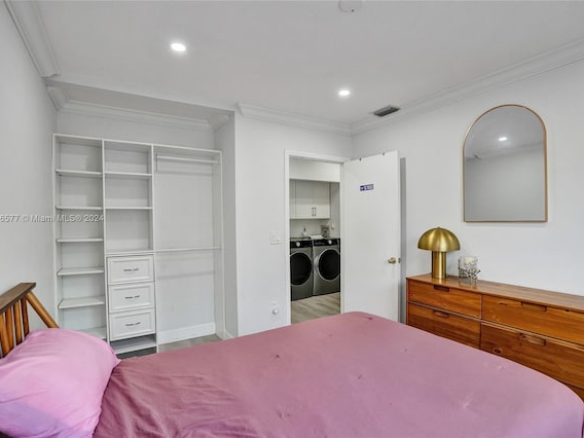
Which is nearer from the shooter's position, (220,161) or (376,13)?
(376,13)

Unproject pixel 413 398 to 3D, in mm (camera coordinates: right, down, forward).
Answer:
(465, 683, 1211)

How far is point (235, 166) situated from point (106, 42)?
1.42 m

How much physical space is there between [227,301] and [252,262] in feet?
1.86

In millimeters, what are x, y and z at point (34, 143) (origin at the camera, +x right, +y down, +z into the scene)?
(-1690, -497, 2164)

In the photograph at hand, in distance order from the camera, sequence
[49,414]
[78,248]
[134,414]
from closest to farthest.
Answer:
[49,414] < [134,414] < [78,248]

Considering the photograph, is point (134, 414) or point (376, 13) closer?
point (134, 414)

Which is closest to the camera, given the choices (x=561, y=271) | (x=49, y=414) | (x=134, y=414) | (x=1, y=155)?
(x=49, y=414)

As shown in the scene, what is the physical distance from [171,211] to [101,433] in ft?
8.77

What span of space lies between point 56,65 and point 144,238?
1.68 m

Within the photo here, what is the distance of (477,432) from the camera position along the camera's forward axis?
101cm

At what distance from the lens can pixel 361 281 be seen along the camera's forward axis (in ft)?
11.9

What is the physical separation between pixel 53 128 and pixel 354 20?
8.89ft

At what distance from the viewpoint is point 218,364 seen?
1.54 m

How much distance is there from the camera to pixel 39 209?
2283mm

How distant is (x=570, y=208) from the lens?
2132 mm

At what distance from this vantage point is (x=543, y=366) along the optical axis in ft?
6.43

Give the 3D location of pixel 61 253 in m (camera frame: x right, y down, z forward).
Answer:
(-2.14, 0.32, 3.05)

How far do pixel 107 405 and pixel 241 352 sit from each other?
0.63m

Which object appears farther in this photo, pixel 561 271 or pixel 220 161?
pixel 220 161

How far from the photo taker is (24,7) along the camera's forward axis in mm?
1662

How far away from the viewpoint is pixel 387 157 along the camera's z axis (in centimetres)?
328

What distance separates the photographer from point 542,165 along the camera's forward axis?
2.26 m
